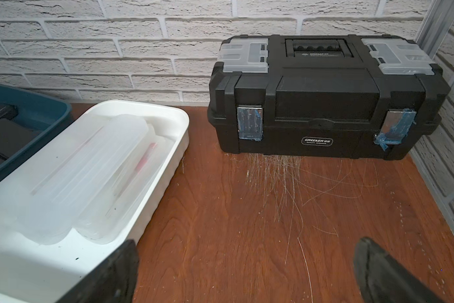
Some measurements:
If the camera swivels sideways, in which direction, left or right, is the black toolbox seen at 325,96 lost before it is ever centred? left
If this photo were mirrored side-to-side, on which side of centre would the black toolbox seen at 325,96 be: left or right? left
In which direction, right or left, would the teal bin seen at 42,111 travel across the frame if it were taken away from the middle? left
